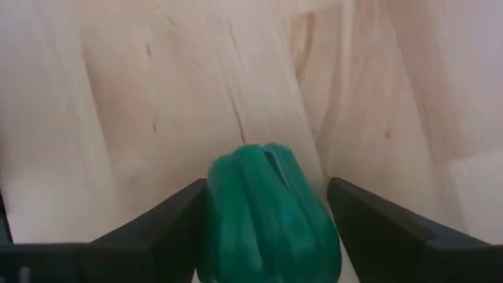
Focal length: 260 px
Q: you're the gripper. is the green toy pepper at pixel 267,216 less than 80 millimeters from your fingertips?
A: Yes
